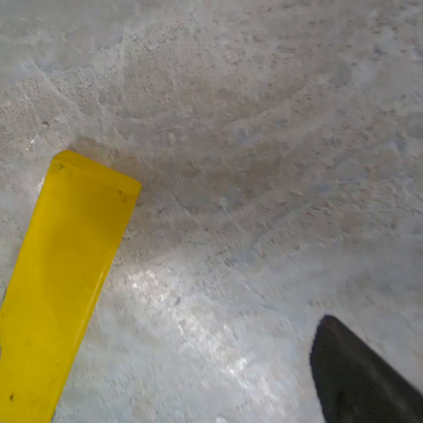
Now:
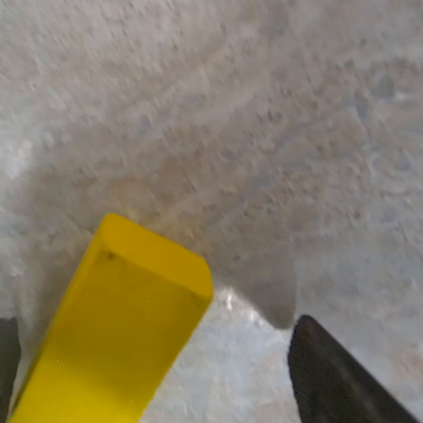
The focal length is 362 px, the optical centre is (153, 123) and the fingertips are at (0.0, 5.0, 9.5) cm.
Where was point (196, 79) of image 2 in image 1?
[282, 108]
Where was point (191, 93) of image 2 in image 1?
[277, 117]
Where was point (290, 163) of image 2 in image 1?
[344, 178]
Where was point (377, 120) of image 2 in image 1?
[411, 154]
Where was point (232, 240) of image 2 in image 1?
[295, 232]
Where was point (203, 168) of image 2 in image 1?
[279, 173]
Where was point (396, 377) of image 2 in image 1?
[421, 374]
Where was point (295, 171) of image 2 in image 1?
[347, 185]
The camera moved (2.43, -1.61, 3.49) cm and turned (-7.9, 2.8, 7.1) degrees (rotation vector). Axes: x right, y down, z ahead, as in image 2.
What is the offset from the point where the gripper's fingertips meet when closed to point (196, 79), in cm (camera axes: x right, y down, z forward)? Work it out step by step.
Same point in image 1: (282, 108)
Lens distortion: small
Without the rotation = (282, 108) rotated by (7.9, -2.8, -7.1) degrees = (259, 43)
Shift in x = 259 - 196 = 63 px
Pixels from centre = 259 - 153 = 106 px
Depth = (focal length * move right - pixels from centre * move ahead) / shift = (362 * 2.43 - 106 * 3.49) / 63 = (879.66 - 369.94) / 63 = 509.72 / 63 = 8.1 cm
Right of the camera = (x - centre x) * depth / focal length = (196 - 153) * 8.1 / 362 = 1.0 cm
Down from the camera = (y - centre y) * depth / focal length = (79 - 123) * 8.1 / 362 = -1.0 cm
Offset = (right, down, depth) - fingertips = (1.0, -1.0, 8.1) - (0.0, 5.0, 9.5) = (1.0, -6.0, -1.4) cm
Would closing now pinch that exact spot? no
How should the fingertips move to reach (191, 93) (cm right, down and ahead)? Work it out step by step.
Same point in image 1: (277, 117)
Lens distortion: small
Without the rotation = (277, 117) rotated by (7.9, -2.8, -7.1) degrees = (254, 53)
Shift in x = 254 - 191 = 63 px
Pixels from centre = 254 - 153 = 101 px
Depth = (focal length * move right - pixels from centre * move ahead) / shift = (362 * 2.43 - 101 * 3.49) / 63 = (879.66 - 352.49) / 63 = 527.17 / 63 = 8.4 cm
Right of the camera = (x - centre x) * depth / focal length = (191 - 153) * 8.4 / 362 = 0.9 cm
Down from the camera = (y - centre y) * depth / focal length = (93 - 123) * 8.4 / 362 = -0.7 cm
Offset = (right, down, depth) - fingertips = (0.9, -0.7, 8.4) - (0.0, 5.0, 9.5) = (0.9, -5.7, -1.1) cm
Would closing now pinch that exact spot? no
